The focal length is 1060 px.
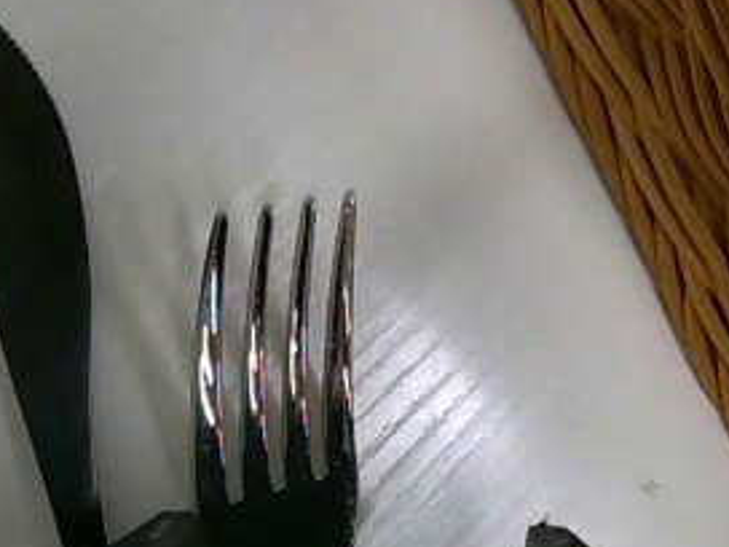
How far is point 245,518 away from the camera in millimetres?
153

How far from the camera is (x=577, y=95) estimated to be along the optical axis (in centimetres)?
17.7

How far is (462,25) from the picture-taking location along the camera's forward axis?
174mm

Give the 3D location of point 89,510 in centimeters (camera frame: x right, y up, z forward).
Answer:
(-3.8, -3.2, 14.2)

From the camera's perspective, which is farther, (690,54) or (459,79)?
(459,79)

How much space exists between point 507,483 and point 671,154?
60 mm

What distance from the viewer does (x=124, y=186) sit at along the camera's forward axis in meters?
0.147

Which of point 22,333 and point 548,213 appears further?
point 548,213

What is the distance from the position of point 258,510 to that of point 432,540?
3.3cm

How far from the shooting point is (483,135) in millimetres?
176

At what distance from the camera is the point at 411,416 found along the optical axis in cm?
16.9

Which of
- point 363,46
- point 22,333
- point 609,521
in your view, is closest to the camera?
point 22,333

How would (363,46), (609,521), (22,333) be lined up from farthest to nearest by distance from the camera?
(609,521) → (363,46) → (22,333)

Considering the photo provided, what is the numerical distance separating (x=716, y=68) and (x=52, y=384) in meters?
0.097

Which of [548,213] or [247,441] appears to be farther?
[548,213]

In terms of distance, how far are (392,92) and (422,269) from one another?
2.8 cm

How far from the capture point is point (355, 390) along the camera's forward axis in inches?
6.45

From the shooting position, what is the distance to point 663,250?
18.4cm

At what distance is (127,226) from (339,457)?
46 mm

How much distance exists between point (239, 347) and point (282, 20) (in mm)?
48

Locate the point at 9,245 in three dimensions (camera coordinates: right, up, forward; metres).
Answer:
(-0.046, 0.003, 0.139)

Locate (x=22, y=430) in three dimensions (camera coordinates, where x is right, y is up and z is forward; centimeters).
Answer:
(-4.5, -2.1, 14.0)

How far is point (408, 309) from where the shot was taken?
0.554 ft
